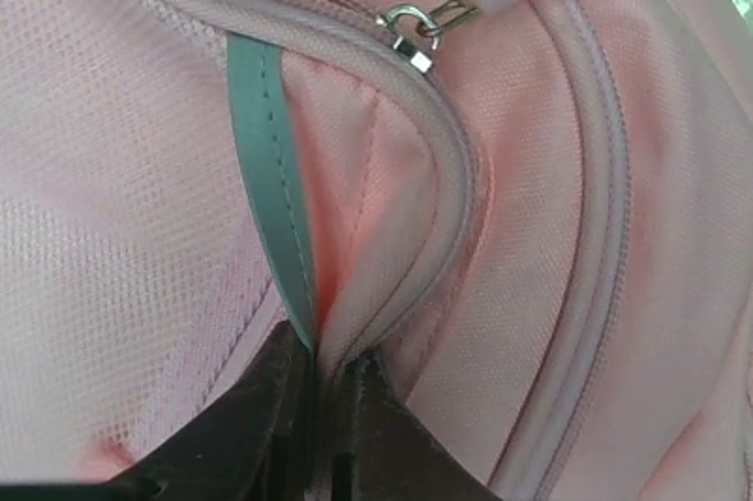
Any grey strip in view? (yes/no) Yes.
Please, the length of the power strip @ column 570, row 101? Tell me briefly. I don't see the power strip anywhere in the frame.
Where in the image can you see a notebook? The camera can't see the notebook from here.
